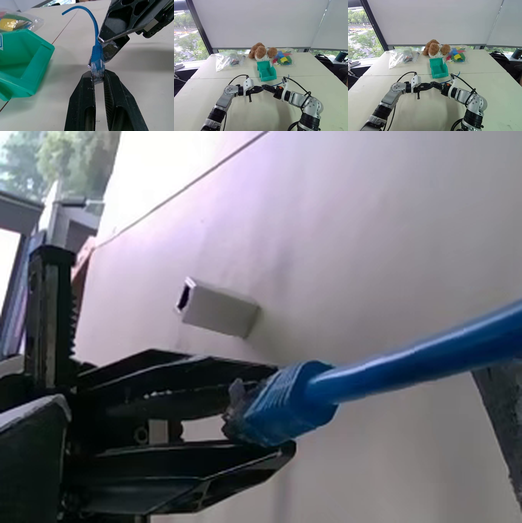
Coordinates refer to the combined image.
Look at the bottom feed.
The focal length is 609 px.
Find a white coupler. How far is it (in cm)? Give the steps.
Position in the image: (218, 310)
Endpoints: (181, 298), (254, 322)
Size in pixels = sqrt((254 - 181)^2 + (322 - 298)^2) = 77 px
Physical size: about 4.0 cm
Distance from the camera = focal length * physical size / size in pixels = 609 * 4.0 / 77 = 31.6 cm
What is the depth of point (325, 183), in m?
0.27
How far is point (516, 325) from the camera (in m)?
0.06
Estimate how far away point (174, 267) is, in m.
0.42
